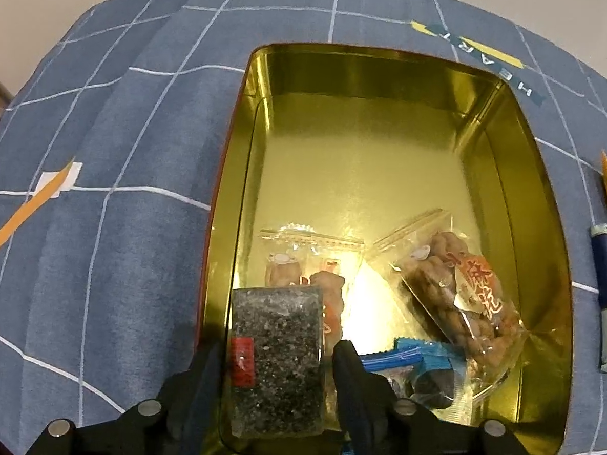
1. Find the depth of the gold tin.
Approximately 13.5 cm.
2. Looking at the picture, what's the actual width of the dark speckled packet?
Around 3.5 cm across.
3. If I'm looking through this camera, how far away is the dark speckled packet?
11.3 cm, roughly.
